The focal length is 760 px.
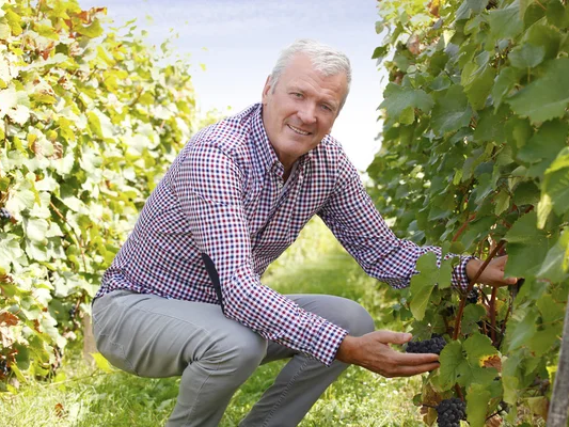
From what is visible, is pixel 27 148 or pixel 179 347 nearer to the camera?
pixel 179 347

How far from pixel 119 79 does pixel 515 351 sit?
145 inches

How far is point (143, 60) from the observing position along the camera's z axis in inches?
203

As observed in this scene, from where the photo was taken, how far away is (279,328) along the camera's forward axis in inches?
88.8

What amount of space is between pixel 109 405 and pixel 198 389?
1.24m

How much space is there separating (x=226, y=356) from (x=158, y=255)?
52 centimetres

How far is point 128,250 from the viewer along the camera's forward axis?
2.80 m

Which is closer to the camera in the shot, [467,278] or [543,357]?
[543,357]

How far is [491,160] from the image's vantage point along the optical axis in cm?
217

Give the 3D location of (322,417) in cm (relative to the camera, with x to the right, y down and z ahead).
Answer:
(16, 87, 323)

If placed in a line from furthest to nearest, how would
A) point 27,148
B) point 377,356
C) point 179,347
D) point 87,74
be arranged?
point 87,74, point 27,148, point 179,347, point 377,356

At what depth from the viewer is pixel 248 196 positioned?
2.57m

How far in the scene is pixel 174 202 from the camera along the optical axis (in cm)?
263

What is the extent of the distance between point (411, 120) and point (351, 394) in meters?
1.73

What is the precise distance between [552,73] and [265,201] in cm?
142

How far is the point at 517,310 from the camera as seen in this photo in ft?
5.65

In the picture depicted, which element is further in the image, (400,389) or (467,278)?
(400,389)

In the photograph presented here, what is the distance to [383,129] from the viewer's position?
3.91 meters

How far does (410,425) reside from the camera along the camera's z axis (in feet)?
10.1

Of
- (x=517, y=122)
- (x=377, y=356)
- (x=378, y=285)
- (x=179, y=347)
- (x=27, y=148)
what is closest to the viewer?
(x=517, y=122)

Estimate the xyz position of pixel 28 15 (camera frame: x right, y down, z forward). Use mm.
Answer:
(-1196, -924, 3586)

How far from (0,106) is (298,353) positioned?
152 centimetres

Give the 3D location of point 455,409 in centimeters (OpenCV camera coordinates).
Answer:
(51, 58, 225)
